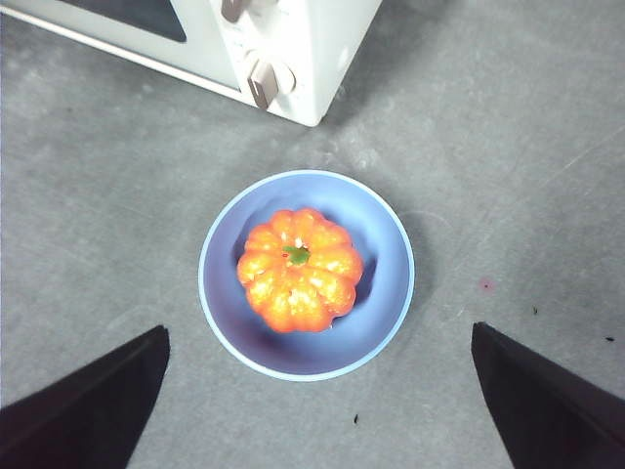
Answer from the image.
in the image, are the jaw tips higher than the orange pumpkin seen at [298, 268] no
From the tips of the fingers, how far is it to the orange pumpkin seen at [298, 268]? approx. 15.1cm
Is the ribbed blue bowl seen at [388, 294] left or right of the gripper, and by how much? right: 4.5cm
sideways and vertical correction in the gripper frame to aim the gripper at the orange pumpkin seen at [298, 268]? left: 1.4cm, down: 4.7cm
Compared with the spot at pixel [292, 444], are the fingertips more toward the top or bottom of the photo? top
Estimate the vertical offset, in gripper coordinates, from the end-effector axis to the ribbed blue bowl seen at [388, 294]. down: 7.4cm
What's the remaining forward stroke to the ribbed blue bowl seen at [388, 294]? approx. 15.8cm
